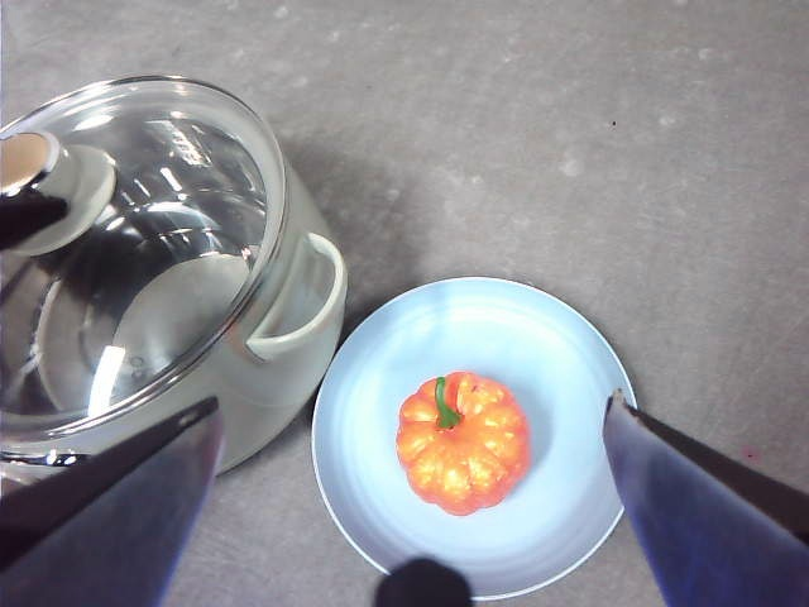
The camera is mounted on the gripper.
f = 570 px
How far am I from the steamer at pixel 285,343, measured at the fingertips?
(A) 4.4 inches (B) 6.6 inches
B

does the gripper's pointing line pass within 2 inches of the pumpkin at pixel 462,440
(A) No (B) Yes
A

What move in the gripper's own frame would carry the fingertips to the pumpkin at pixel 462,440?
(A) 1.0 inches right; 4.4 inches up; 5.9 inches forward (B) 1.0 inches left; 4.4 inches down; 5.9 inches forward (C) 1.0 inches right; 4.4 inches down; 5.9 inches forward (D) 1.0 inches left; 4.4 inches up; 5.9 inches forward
C

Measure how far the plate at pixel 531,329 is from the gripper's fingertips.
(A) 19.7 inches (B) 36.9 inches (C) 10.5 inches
C

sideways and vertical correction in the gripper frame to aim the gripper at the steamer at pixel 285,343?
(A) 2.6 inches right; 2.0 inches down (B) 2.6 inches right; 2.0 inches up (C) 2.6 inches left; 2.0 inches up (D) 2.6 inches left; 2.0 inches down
D

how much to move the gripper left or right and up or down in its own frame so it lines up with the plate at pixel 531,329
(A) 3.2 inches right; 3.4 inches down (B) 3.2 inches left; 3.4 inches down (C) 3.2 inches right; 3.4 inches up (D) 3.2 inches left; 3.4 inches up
A

